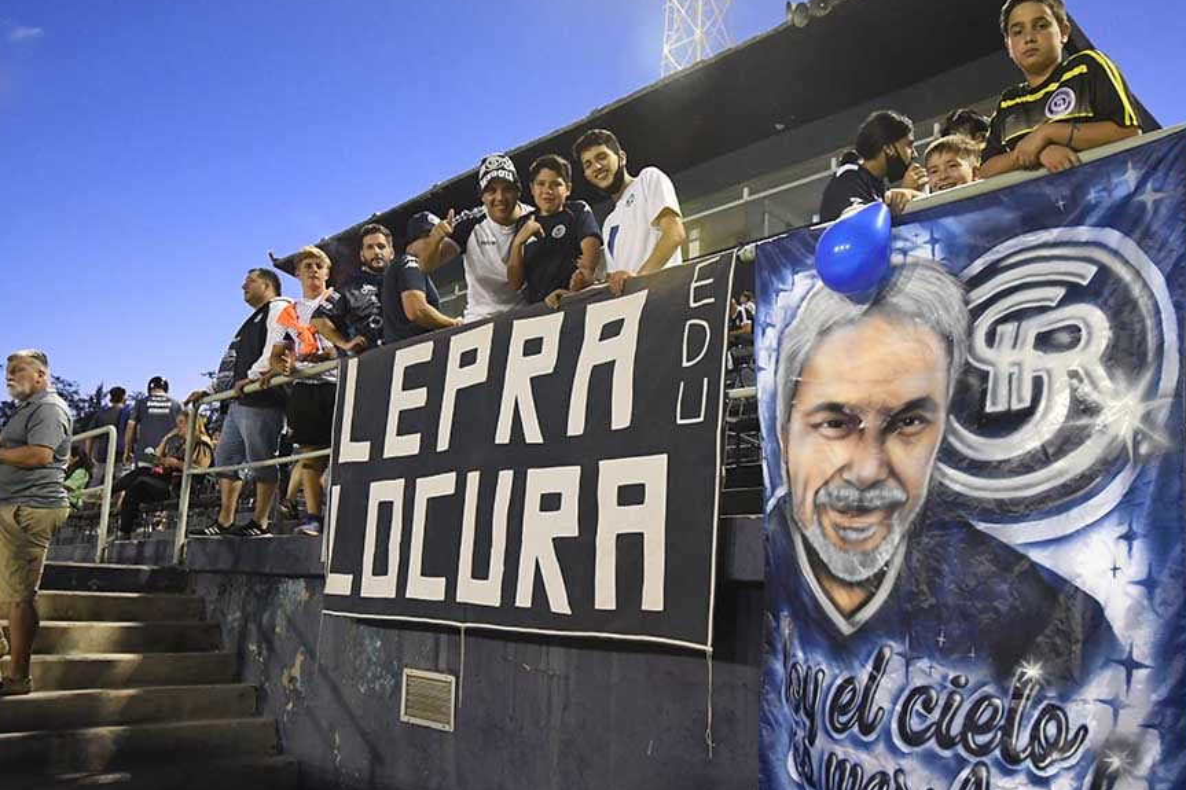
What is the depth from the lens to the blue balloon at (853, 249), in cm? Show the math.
Opposite edges: (860, 205), (860, 299)
Actual size across the line of sight ≈ 32.2 cm
Size in the image = 299 - 205 = 94 px
Focal length ≈ 1020 px
Distance from the camera = focal length × actual size / size in the image = 1020 × 32.2 / 94 = 349.4 cm
